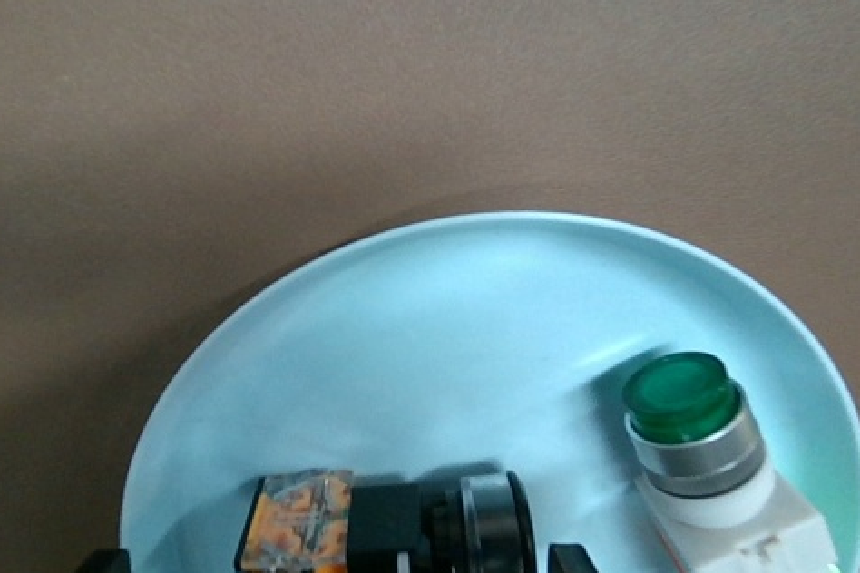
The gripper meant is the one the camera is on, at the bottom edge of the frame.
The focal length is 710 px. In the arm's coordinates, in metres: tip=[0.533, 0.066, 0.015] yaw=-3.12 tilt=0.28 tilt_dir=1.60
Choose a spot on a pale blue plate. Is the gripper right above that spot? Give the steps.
Pale blue plate: pixel (465, 341)
Going straight down, the gripper lands at: (344, 561)
Gap right in the picture ≈ 0.030 m
Gap up in the picture ≈ 0.045 m
Picture right, in the arm's axes = (cos(yaw), sin(yaw)) = (cos(-3.12), sin(-3.12)) = (-1.000, -0.022)
Picture up, in the arm's axes = (-sin(yaw), cos(yaw)) = (0.022, -1.000)
Move = gap right × picture right + gap up × picture up = 0.030 × (-1.000, -0.022) + 0.045 × (0.022, -1.000) = (-0.029, -0.046) m
Target = tip + move = (0.533, 0.066) + (-0.029, -0.046) = (0.504, 0.020) m
Length of the move = √((-0.029)² + (-0.046)²) = 0.054 m
Lined up (within 0.02 m)? 0.054 ≥ 0.02, so no
